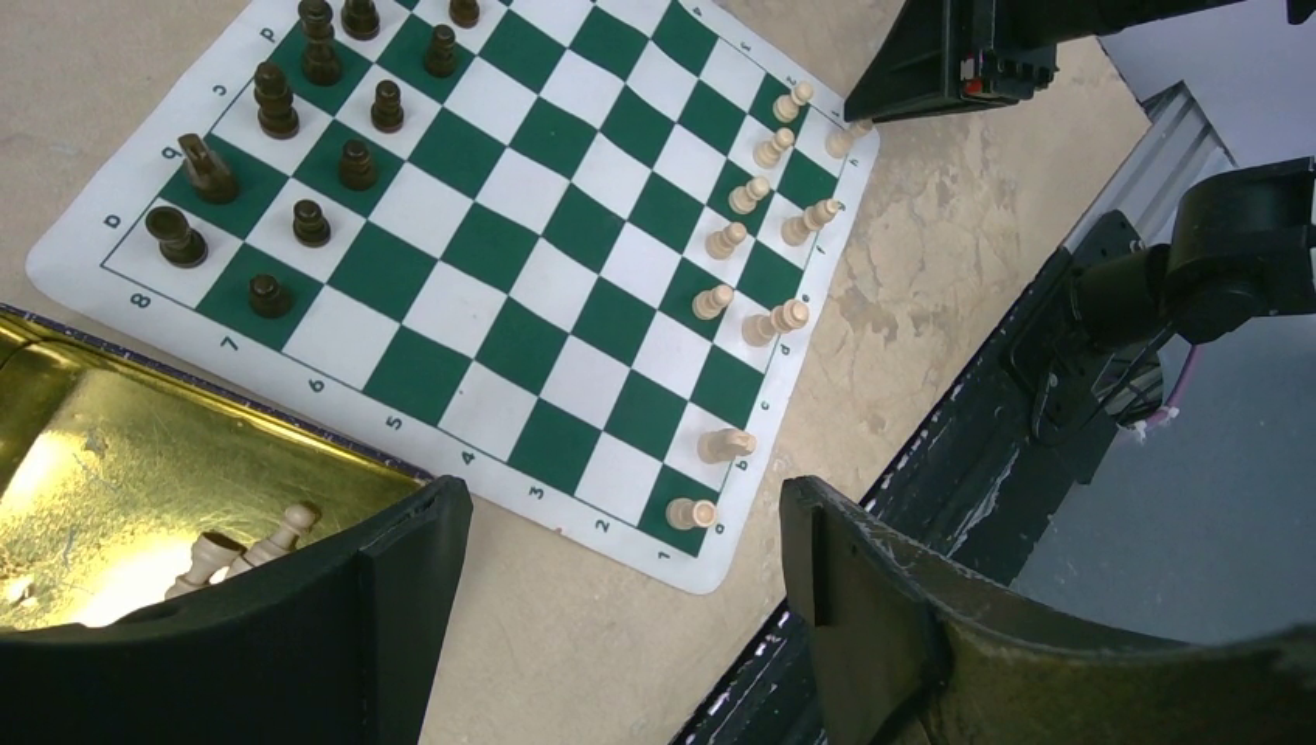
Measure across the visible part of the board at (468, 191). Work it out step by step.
Actual size ≈ 33.6 cm
Edges: (194, 64), (805, 347)
Size in the image = √((805 - 194)² + (347 - 64)²) = 673 px
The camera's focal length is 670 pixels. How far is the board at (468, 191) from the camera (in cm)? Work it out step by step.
Depth = focal length · actual size / size in the image = 670 · 33.6 / 673 = 33.5 cm
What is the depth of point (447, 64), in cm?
33.5
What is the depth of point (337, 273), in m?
0.303
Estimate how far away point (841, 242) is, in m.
0.427
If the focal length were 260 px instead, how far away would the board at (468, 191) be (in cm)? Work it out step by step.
Depth = focal length · actual size / size in the image = 260 · 33.6 / 673 = 13.0 cm
